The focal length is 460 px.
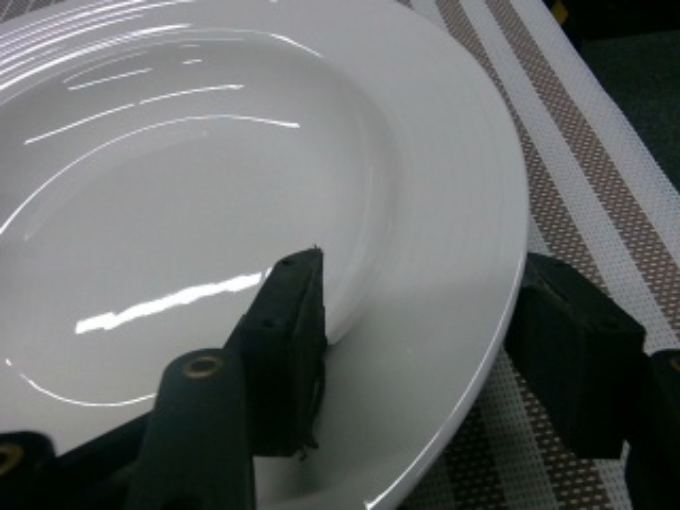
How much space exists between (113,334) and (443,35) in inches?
5.04

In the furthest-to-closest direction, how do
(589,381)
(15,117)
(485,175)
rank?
(15,117) > (485,175) > (589,381)

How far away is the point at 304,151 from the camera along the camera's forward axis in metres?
0.161

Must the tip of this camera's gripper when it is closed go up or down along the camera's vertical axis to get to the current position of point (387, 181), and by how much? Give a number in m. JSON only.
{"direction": "up", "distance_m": 0.025}

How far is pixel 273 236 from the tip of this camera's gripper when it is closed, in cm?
5.1

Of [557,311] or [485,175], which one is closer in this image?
[557,311]

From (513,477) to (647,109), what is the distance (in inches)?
50.32

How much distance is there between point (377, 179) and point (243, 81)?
82 millimetres

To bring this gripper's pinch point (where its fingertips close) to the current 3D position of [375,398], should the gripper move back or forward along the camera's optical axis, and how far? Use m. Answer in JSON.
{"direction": "back", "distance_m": 0.036}

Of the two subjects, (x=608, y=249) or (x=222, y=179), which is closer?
(x=608, y=249)

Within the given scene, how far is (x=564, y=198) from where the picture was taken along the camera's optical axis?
147 mm

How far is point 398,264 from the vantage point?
0.093m

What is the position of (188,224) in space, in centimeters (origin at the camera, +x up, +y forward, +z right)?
(1.0, 15.5, -4.9)

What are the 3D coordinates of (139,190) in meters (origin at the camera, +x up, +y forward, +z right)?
(0.023, 0.169, -0.071)

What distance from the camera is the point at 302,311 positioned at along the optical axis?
0.076 m

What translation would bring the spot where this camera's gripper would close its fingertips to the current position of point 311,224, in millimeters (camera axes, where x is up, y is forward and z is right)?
(16, 29, -26)

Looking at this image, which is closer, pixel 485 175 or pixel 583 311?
pixel 583 311

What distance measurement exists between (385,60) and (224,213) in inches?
2.78

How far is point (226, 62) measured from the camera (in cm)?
17.7

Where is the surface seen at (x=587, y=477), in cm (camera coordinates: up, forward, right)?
(-5.1, 10.2, 5.7)

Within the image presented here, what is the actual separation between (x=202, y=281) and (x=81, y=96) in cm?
9.9

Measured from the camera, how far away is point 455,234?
91mm

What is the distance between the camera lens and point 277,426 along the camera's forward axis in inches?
2.76

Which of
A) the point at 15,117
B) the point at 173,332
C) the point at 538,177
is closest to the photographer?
the point at 173,332

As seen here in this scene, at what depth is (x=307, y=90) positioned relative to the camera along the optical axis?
0.536ft

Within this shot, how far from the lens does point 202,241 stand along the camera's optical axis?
0.149 meters

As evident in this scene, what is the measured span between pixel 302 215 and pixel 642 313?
102 millimetres
